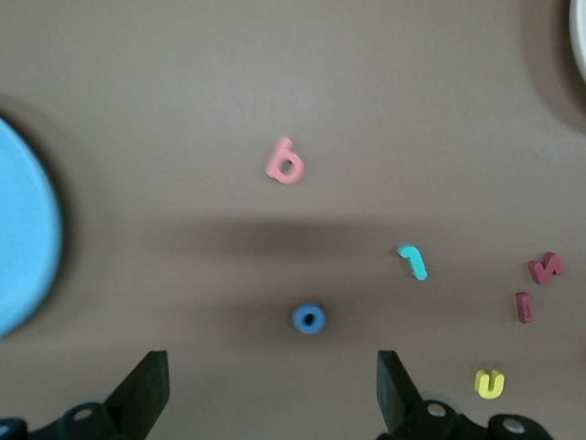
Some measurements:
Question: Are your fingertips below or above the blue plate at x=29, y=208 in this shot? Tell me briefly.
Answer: The fingertips appear below the blue plate at x=29, y=208 in the shot.

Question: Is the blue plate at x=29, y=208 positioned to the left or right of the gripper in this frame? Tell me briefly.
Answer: Left, I think.

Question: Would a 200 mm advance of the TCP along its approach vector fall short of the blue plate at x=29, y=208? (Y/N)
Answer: N

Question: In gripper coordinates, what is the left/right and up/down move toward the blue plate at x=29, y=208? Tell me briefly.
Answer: Go 191 mm left and 65 mm up.

